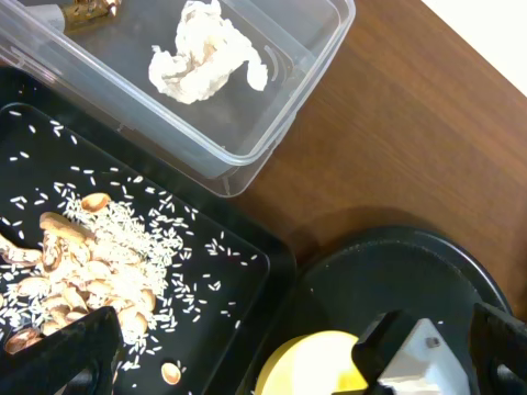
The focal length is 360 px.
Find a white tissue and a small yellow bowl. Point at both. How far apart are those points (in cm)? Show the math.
White tissue: pixel (203, 55), depth ≈ 29.5 cm
Small yellow bowl: pixel (307, 362), depth ≈ 29.0 cm
Difference across the image ≈ 26.8 cm
Depth difference = 29.5 − 29.0 = 0.5 cm
Total distance = √(difference across the image² + depth difference²) = √(26.8² + 0.5²) = 26.8 cm
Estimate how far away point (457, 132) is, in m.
0.474
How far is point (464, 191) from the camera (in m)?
0.461
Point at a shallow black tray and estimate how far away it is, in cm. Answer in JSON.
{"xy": [242, 247], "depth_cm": 32.4}
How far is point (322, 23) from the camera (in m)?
0.325
